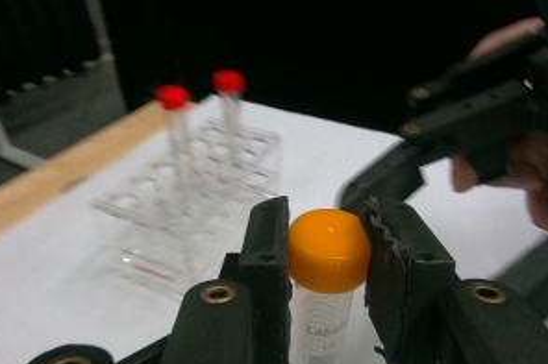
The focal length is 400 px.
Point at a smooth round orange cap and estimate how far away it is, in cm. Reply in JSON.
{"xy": [330, 250], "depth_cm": 8.3}
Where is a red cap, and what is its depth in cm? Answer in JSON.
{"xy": [228, 80], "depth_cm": 33.4}
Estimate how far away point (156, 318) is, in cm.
29.9
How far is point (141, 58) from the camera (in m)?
1.384
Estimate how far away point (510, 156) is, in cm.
18.7
